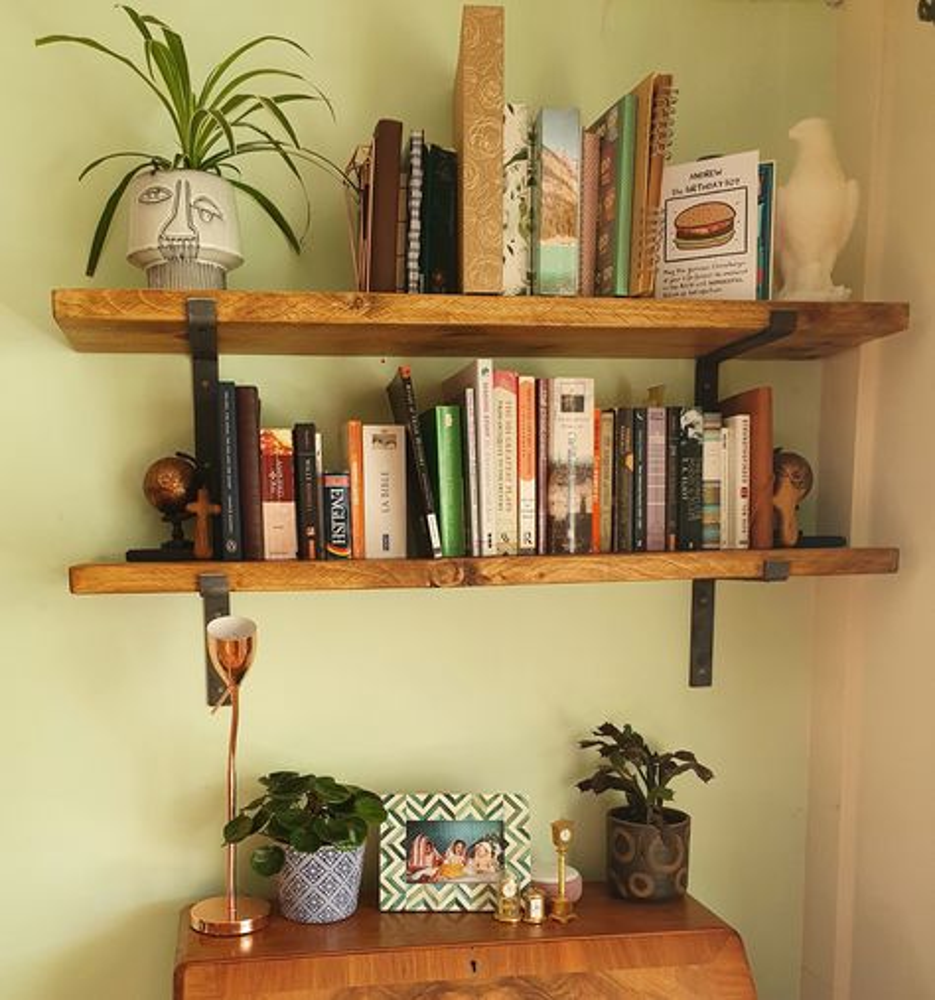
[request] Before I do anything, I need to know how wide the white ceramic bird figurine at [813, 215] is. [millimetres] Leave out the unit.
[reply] 108
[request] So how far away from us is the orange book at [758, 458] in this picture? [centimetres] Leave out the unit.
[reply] 211.4
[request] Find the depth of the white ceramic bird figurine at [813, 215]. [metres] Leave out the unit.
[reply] 2.081
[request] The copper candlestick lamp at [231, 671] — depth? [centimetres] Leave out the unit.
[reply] 202.3
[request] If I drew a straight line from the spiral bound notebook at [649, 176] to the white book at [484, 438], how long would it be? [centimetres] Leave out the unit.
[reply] 40.4
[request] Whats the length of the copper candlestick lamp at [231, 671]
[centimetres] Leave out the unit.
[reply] 42.4
